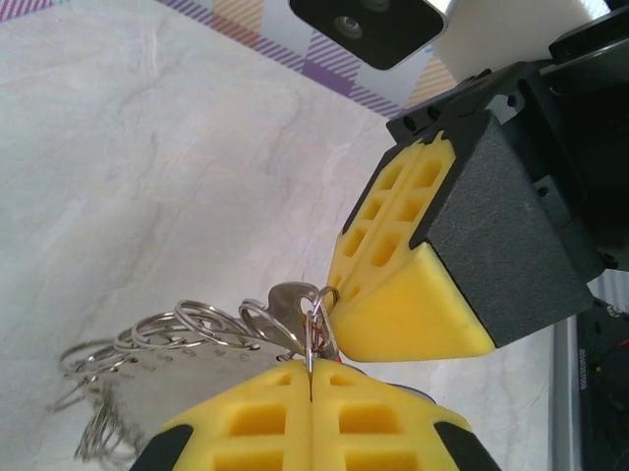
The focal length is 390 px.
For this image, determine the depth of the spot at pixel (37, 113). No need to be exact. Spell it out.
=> fifteen inches
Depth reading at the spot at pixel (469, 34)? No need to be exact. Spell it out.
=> five inches
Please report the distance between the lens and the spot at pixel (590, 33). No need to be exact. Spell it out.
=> four inches
